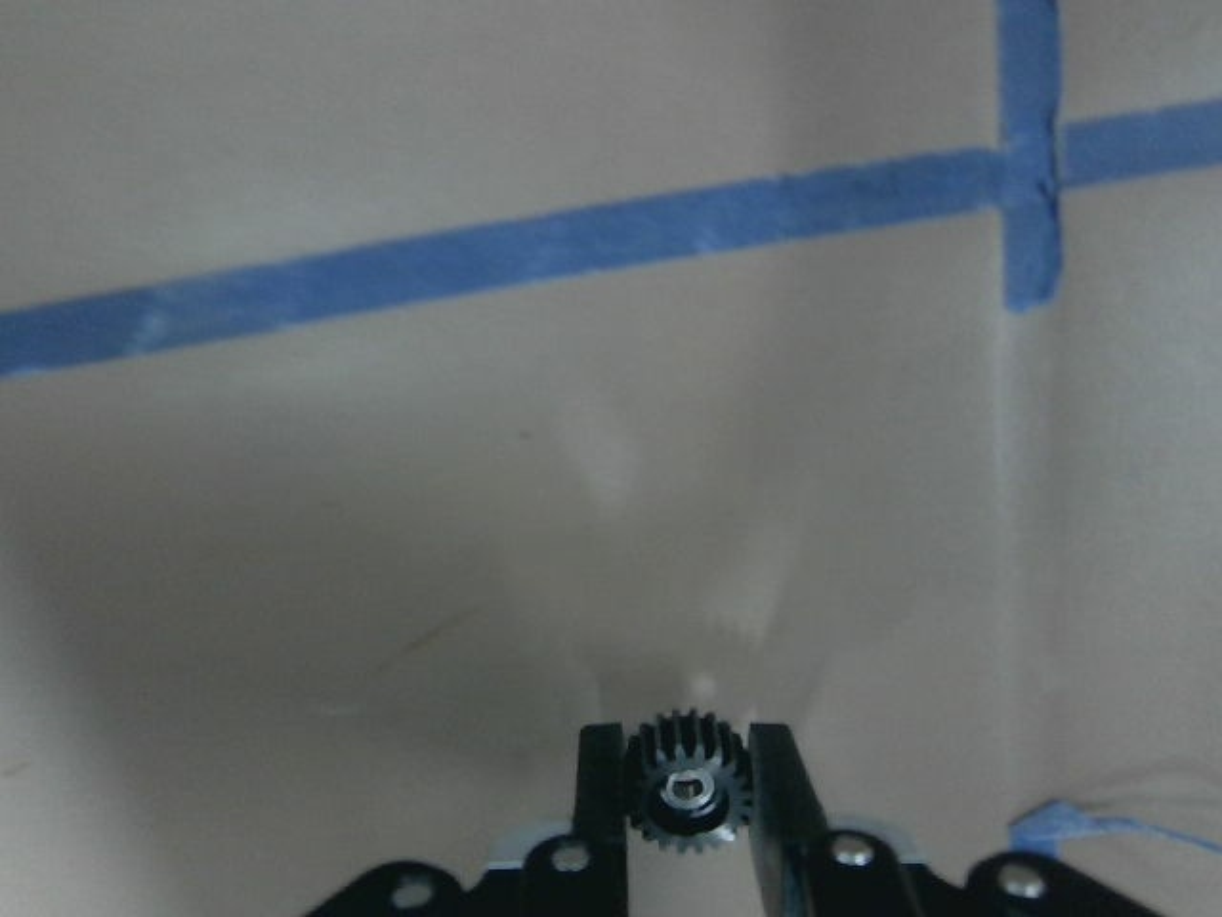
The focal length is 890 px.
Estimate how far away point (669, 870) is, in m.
0.18
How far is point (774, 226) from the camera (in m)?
0.14
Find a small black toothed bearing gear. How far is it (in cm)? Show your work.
Position in the image: (684, 763)
Edge pixels: (689, 713), (689, 849)
Apparent size = 849 - 713 = 136 px
True size ≈ 2.2 cm
Distance = focal length * true size / apparent size = 890 * 2.2 / 136 = 14.4 cm
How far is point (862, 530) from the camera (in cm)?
15.8
